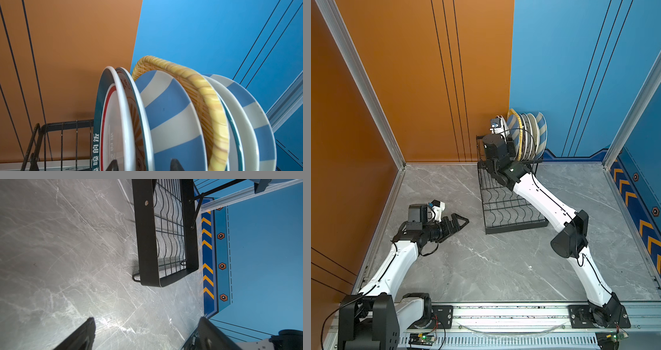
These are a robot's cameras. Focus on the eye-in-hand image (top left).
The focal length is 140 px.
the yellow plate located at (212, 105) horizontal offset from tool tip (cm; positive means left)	-5.7
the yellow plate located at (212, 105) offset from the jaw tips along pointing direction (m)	0.031
